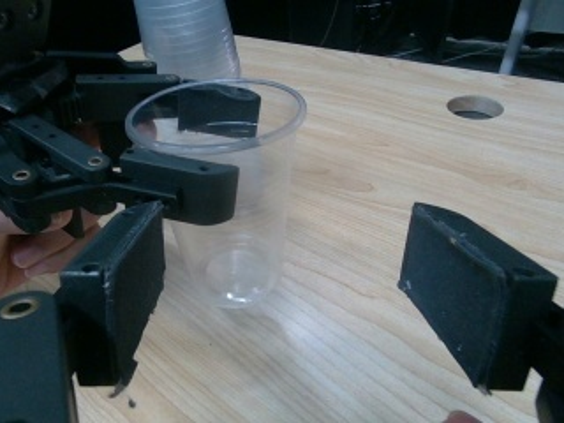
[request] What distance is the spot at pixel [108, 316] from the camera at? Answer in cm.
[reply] Roughly 6.8 centimeters
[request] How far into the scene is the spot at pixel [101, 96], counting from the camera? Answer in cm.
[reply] Roughly 17.1 centimeters
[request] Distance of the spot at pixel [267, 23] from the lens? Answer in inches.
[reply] Roughly 66.0 inches
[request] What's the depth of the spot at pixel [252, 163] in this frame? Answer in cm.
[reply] Roughly 14.3 centimeters
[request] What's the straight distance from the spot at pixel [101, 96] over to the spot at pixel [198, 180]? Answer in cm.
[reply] Roughly 8.5 centimeters
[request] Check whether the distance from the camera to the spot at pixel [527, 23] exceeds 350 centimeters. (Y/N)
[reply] N
